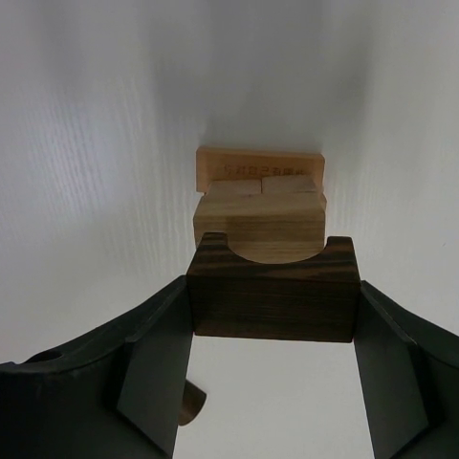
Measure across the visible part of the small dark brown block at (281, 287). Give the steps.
Real span: about 5.8 cm
Endpoints: (187, 285), (358, 290)
Span in the image = sqrt((358 - 187)^2 + (290 - 285)^2) = 171 px
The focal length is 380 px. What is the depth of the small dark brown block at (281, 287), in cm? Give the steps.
Distance = focal length * real span / span in the image = 380 * 5.8 / 171 = 12.9 cm
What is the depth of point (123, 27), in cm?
19.6
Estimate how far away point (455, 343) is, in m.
0.084
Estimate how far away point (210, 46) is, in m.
0.203
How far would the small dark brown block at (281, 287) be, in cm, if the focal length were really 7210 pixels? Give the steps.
Distance = focal length * real span / span in the image = 7210 * 5.8 / 171 = 244.5 cm
